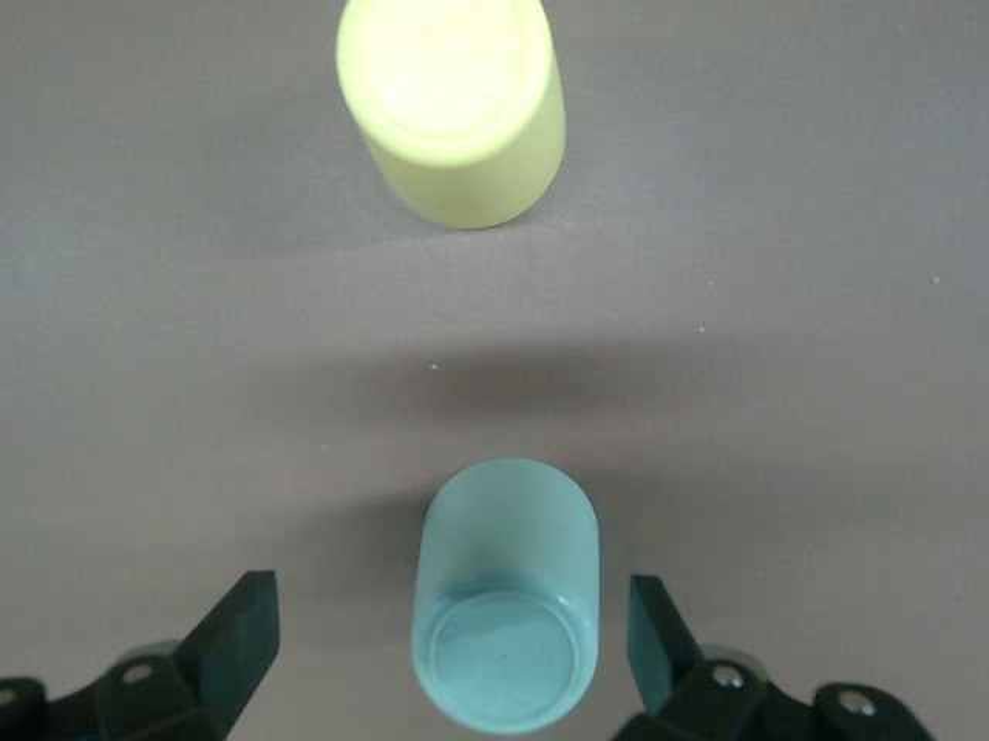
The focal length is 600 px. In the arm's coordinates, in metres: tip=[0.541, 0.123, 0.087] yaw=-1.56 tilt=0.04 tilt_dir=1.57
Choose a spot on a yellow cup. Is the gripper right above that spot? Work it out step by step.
Yellow cup: pixel (452, 88)
Going straight down, the gripper lands at: (461, 578)
Error right in the picture ~ 0.000 m
Error up in the picture ~ 0.134 m
Picture right, in the arm's axes = (cos(yaw), sin(yaw)) = (cos(-1.56), sin(-1.56)) = (0.011, -1.000)
Picture up, in the arm's axes = (-sin(yaw), cos(yaw)) = (1.000, 0.011)
Move = error right * picture right + error up * picture up = 0.000 * (0.011, -1.000) + 0.134 * (1.000, 0.011) = (0.134, 0.001) m
Target = tip + move = (0.541, 0.123) + (0.134, 0.001) = (0.675, 0.124) m
Length of the move = sqrt(0.134**2 + 0.001**2) = 0.134 m
Lined up (within 0.02 m)? 0.134 >= 0.02, so no
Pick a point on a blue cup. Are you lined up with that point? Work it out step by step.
Blue cup: pixel (510, 564)
Going straight down, the gripper lands at: (461, 578)
Error right in the picture ~ 0.014 m
Error up in the picture ~ 0.004 m
Picture right, in the arm's axes = (cos(yaw), sin(yaw)) = (cos(-1.56), sin(-1.56)) = (0.011, -1.000)
Picture up, in the arm's axes = (-sin(yaw), cos(yaw)) = (1.000, 0.011)
Move = error right * picture right + error up * picture up = 0.014 * (0.011, -1.000) + 0.004 * (1.000, 0.011) = (0.004, -0.014) m
Target = tip + move = (0.541, 0.123) + (0.004, -0.014) = (0.545, 0.109) m
Length of the move = sqrt(0.004**2 + (-0.014)**2) = 0.015 m
Lined up (within 0.02 m)? 0.015 < 0.02, so yes
